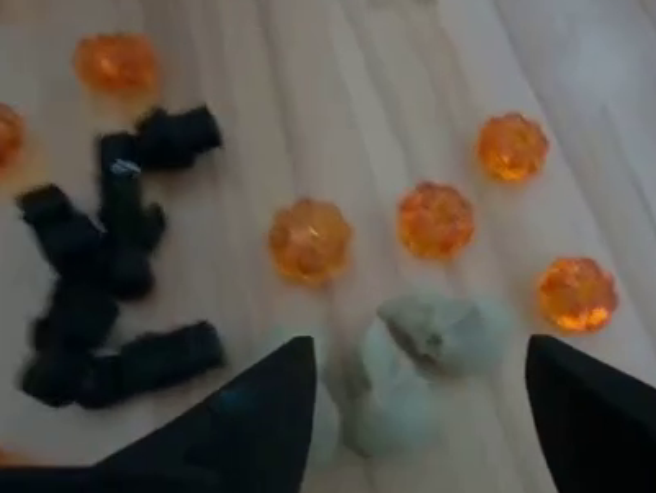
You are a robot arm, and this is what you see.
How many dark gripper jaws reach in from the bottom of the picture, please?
Two.
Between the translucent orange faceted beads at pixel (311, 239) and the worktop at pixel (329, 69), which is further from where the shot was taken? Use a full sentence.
Of the worktop at pixel (329, 69) and the translucent orange faceted beads at pixel (311, 239), the more remote from the camera is the worktop.
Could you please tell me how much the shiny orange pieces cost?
I can't tell from the photo.
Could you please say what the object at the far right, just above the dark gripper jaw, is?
A translucent orange faceted bead.
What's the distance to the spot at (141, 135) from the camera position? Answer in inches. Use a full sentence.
The camera's distance to the spot at (141, 135) comes out to 6.0 in.
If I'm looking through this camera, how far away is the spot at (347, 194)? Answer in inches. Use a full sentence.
The depth of the spot at (347, 194) is 6.5 in.
